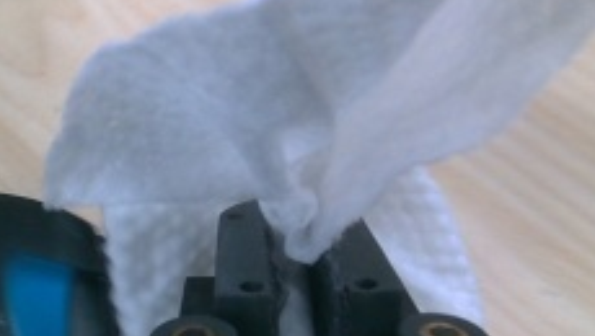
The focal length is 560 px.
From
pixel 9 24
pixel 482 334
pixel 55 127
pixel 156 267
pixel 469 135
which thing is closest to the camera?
pixel 482 334

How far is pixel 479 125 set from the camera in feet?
0.39

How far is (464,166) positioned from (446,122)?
0.02 m

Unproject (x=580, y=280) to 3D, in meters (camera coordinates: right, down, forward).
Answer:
(0.058, 0.024, 0.121)

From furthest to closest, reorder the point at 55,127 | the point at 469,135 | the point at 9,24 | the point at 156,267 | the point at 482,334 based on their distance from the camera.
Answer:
the point at 9,24, the point at 55,127, the point at 469,135, the point at 156,267, the point at 482,334

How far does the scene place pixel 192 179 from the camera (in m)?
0.11

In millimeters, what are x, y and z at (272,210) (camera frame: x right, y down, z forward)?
(-5, 8, 100)

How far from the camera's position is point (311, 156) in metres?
0.11

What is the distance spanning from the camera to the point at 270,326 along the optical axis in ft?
0.23

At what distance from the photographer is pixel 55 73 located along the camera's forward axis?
6.23 inches

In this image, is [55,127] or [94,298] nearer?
[94,298]

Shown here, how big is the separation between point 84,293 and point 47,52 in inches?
4.12

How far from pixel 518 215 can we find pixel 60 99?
0.397ft

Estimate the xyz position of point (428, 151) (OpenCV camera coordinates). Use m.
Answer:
(0.025, -0.003, 0.113)

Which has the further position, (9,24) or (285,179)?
(9,24)

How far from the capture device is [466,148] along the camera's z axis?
121 mm

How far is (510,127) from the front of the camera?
0.14 meters

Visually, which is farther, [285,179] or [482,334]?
[285,179]

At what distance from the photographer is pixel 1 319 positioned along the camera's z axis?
90 millimetres

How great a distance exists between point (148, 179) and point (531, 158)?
88 mm

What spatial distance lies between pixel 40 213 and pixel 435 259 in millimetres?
67

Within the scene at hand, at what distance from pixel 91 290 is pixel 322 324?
36 millimetres

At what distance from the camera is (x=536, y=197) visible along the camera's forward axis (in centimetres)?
13.2
